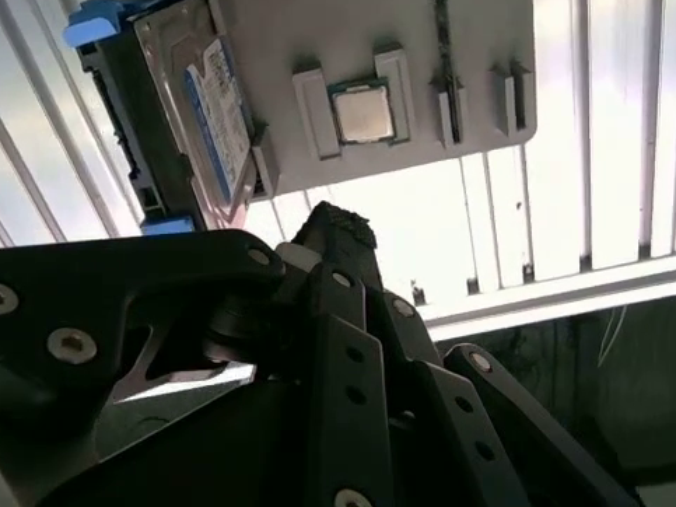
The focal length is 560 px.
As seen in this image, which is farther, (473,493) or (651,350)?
(651,350)

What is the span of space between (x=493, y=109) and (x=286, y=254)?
0.246 m

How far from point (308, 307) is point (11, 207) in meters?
0.346

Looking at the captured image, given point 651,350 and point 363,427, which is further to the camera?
point 651,350

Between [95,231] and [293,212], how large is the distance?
0.142m

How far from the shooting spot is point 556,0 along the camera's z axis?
1.053 ft

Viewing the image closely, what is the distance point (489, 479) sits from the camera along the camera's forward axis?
8.1cm

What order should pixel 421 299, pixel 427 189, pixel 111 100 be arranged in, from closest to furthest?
pixel 111 100
pixel 427 189
pixel 421 299

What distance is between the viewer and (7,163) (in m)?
0.356

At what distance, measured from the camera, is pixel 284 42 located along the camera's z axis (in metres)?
0.319

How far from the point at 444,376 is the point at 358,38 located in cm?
25.9

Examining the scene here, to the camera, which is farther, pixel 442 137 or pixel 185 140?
pixel 442 137

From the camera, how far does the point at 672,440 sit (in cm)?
170.3

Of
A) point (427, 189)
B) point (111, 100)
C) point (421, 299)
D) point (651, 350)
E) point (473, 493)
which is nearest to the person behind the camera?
point (473, 493)

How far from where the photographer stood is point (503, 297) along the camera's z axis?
1.381ft

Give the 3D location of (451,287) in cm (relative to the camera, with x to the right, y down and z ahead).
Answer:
(8.3, 2.6, 41.6)

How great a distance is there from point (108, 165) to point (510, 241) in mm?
281

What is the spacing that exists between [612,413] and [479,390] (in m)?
1.754

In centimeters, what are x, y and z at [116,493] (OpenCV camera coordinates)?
(-2.5, 2.8, 6.1)

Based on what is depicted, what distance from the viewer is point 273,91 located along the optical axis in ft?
1.088

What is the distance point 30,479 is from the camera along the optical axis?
0.065 metres

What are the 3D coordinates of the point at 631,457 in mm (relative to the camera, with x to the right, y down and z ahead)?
(903, 627, 1733)

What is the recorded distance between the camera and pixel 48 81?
33.2cm
